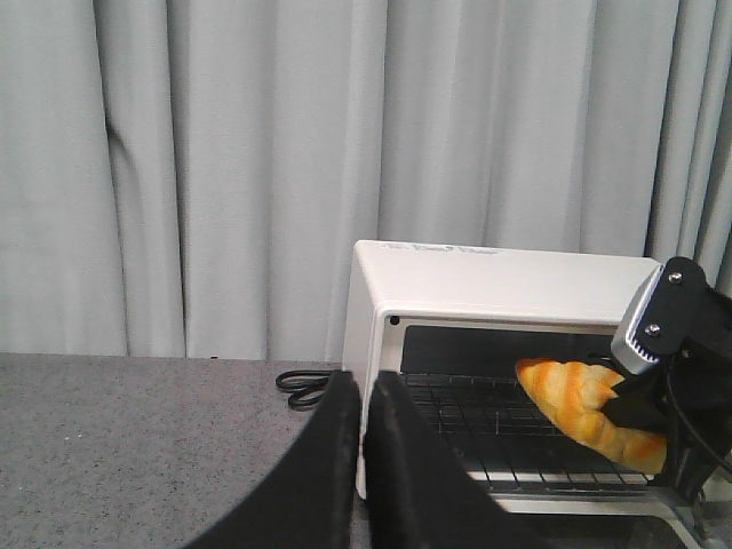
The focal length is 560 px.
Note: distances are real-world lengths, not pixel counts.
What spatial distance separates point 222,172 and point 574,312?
1.432ft

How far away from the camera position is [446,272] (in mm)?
535

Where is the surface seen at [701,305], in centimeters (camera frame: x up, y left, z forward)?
(-3.1, -19.0, 32.3)

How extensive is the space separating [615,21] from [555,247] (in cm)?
29.1

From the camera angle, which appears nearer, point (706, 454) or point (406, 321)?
point (706, 454)

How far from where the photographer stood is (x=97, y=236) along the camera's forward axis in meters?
0.696

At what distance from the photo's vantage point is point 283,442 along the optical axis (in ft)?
1.958

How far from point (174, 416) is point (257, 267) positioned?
0.207 m

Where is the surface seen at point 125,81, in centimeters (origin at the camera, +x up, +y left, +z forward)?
(19.4, 27.6, 65.0)

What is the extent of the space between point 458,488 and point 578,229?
75.6cm

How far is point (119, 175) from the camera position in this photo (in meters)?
0.688

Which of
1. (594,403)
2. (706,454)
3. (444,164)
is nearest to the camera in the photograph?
(706,454)

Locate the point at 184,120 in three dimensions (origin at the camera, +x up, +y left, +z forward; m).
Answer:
(0.155, 0.215, 0.671)

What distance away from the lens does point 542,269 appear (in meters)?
0.578

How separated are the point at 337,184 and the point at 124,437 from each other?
0.371m

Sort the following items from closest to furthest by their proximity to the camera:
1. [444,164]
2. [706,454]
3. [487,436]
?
[706,454], [487,436], [444,164]

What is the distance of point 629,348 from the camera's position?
0.324 metres

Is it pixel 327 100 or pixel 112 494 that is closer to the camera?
pixel 112 494

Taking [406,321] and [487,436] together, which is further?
[487,436]

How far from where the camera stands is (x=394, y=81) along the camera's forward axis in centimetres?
70.3

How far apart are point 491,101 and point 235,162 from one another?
33.3 centimetres

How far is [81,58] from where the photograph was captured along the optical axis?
2.069ft

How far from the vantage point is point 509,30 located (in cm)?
69.6
